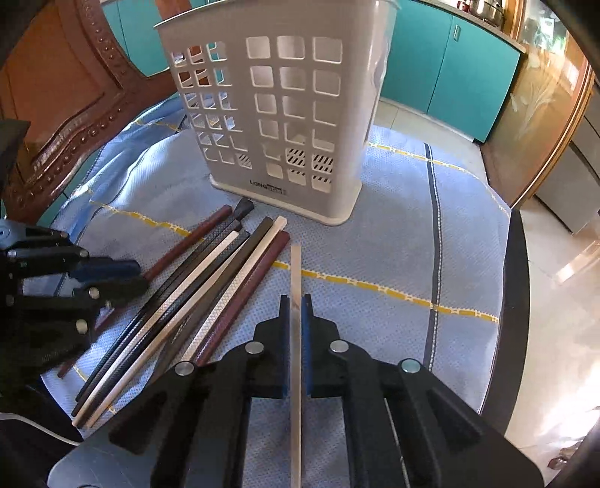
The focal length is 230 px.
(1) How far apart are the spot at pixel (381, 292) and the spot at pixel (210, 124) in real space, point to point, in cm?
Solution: Just about 17 cm.
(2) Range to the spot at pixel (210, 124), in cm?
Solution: Looks like 14 cm.
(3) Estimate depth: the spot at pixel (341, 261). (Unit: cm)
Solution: The camera is 16 cm from the spot at pixel (341, 261).
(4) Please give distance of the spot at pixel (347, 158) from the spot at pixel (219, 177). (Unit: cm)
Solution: My estimate is 12 cm.
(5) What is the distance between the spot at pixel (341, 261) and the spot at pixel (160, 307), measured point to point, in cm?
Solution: Roughly 13 cm in a straight line.
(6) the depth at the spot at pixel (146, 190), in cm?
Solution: The camera is 19 cm from the spot at pixel (146, 190).
